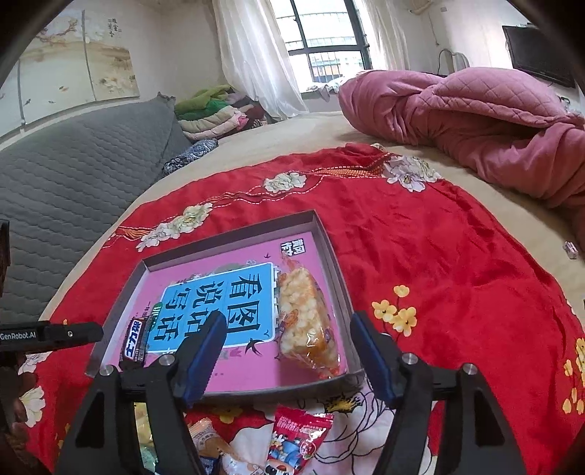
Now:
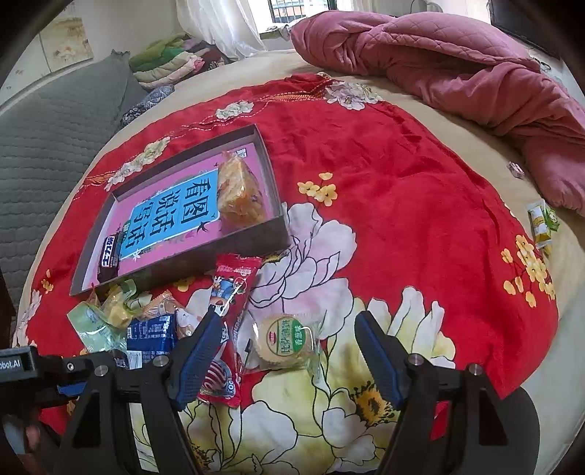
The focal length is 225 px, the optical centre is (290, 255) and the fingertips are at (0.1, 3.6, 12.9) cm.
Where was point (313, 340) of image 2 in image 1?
out of view
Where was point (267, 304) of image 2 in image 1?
[334, 461]
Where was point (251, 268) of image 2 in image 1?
[321, 429]
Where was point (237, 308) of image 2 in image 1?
[301, 470]
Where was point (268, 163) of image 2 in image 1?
[339, 276]
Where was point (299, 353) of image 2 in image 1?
out of view
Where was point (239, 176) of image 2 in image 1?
[311, 307]
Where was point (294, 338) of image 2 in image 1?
out of view
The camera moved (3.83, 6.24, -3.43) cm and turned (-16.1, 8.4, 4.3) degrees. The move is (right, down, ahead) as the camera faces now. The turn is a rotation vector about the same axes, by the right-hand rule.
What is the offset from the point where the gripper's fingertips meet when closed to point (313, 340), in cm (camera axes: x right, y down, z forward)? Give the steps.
Same point in image 1: out of view, so can't triangulate
Depth ~ 13.4 cm
Right of the camera ~ 1.5 cm
Down from the camera ~ 5.4 cm
From the fingertips = (right, down, depth) - fingertips = (1.5, 5.4, 13.4) - (0.1, 3.6, 12.9) = (1.4, 1.8, 0.5) cm
Would closing now pinch that exact spot? maybe
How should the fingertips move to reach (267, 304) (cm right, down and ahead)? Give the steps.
Same point in image 1: (334, 461)
Lens distortion: too large to triangulate
Depth ~ 17.0 cm
Right of the camera = (x - centre x) * depth / focal length = (267 - 290) * 17.0 / 225 = -1.7 cm
Down from the camera = (y - centre y) * depth / focal length = (304 - 255) * 17.0 / 225 = 3.7 cm
From the fingertips = (right, down, depth) - fingertips = (-1.7, 3.7, 17.0) - (0.1, 3.6, 12.9) = (-1.8, 0.1, 4.1) cm
Would closing now pinch that exact spot? no
